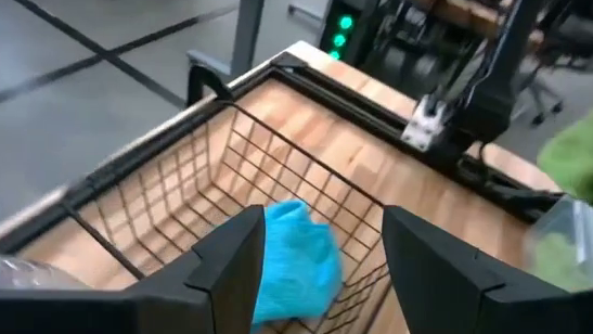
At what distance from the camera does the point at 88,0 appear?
2312 millimeters.

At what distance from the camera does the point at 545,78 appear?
3108 millimeters.

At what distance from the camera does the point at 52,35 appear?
2001 millimeters.

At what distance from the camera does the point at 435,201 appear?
588 millimeters.

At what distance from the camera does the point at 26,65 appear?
1794 millimeters.

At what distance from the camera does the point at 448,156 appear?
621 millimeters.

